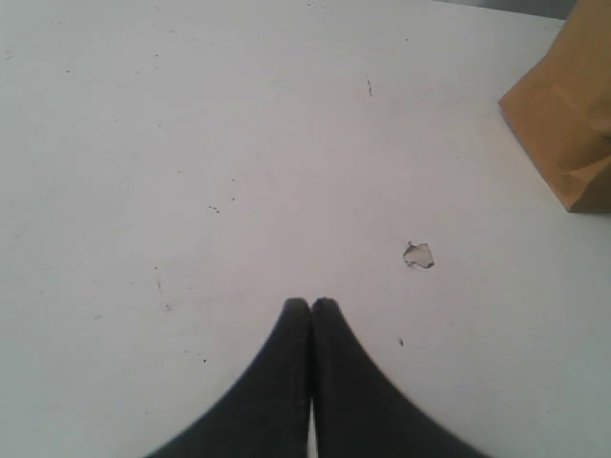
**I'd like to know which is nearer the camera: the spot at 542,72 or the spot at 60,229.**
The spot at 60,229.

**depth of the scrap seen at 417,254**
Approx. 32cm.

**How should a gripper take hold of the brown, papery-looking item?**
Gently, by an edge, without crushing it

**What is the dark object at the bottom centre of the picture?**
The gripper's pointed jaws

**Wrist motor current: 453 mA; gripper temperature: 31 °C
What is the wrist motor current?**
The wrist motor current is 453 mA.

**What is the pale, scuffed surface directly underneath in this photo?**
The dark pointed gripper is above the pale, scuffed surface, which has small chips and marks on it.

